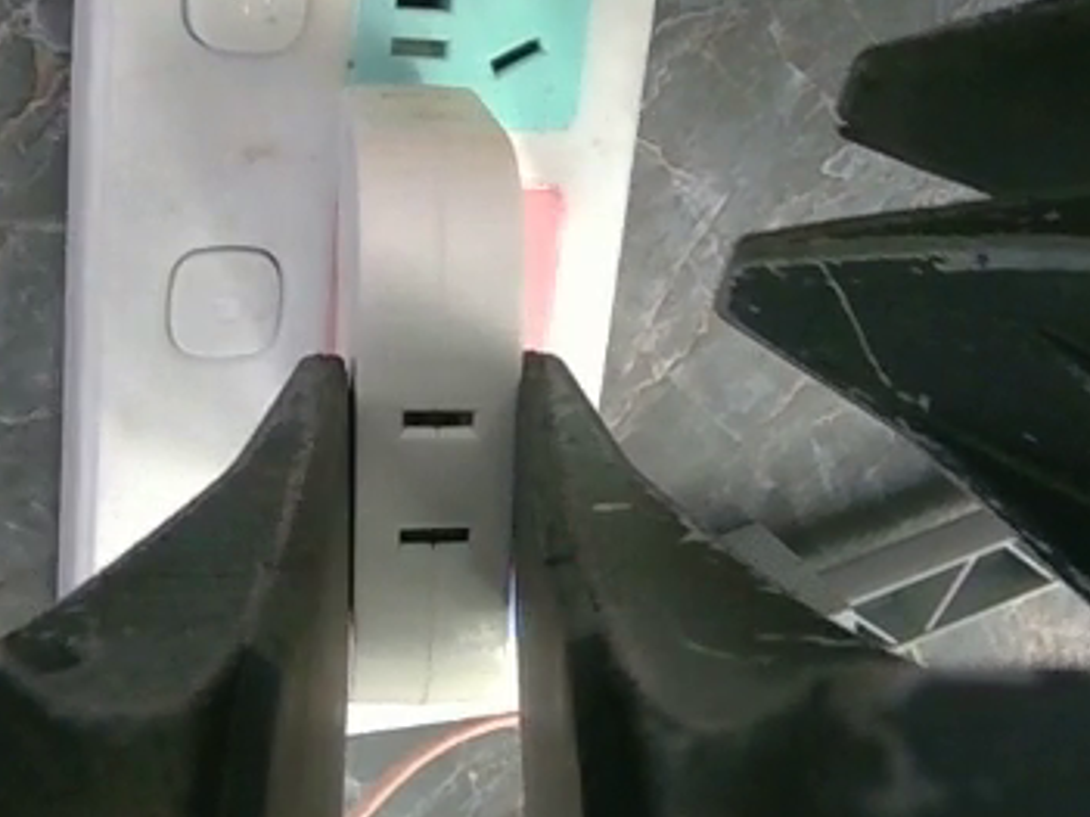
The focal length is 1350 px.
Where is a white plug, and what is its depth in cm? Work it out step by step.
Pixel: (433, 215)
Endpoints: (431, 91), (431, 722)
Size in the image = 722 - 91 = 631 px
True size ~ 6.7 cm
Distance = focal length * true size / size in the image = 1350 * 6.7 / 631 = 14.3 cm
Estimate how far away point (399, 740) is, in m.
0.25
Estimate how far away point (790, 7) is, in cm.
23.2
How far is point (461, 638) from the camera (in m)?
0.14
